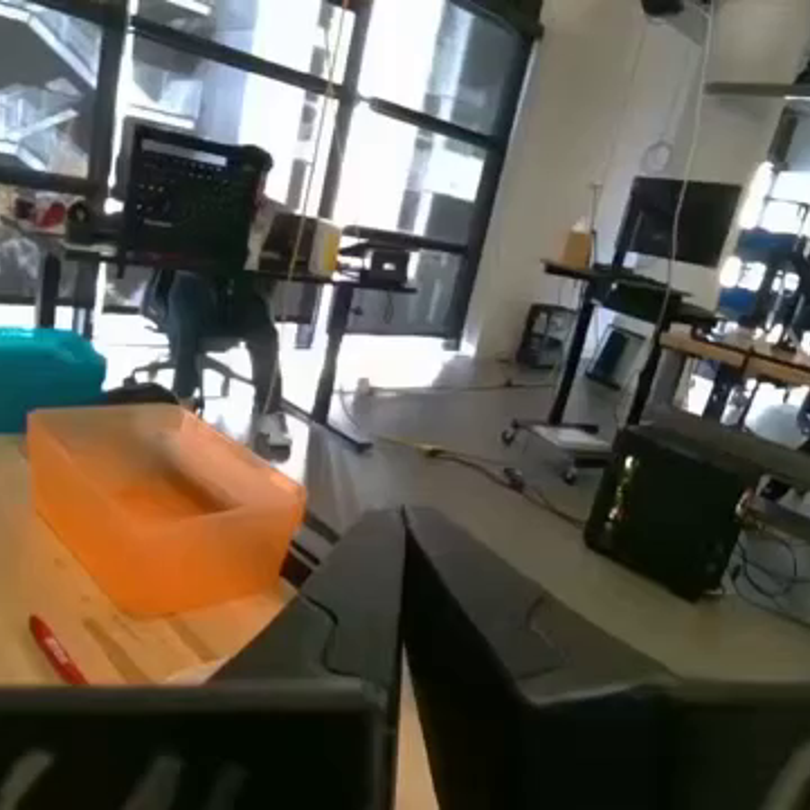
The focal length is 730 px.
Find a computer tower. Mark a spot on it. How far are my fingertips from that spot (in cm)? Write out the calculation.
Where the fingertips would meet: pixel (409, 530), depth ≈ 10.9 cm
Computer tower: pixel (662, 527), depth ≈ 265.0 cm
Ahead = object depth - fingertip depth = 265.0 - 10.9 = 254.1 cm
Right of the fingertips ≈ 116.9 cm
Down from the fingertips ≈ 42.6 cm
Straight-line distance = √(ahead² + right² + down²) = √(254.1² + 116.9² + 42.6²) = 282.9 cm
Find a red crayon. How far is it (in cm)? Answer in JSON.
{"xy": [46, 640], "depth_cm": 38.3}
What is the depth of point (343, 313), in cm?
357.3
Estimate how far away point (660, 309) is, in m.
3.275
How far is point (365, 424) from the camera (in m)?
3.783
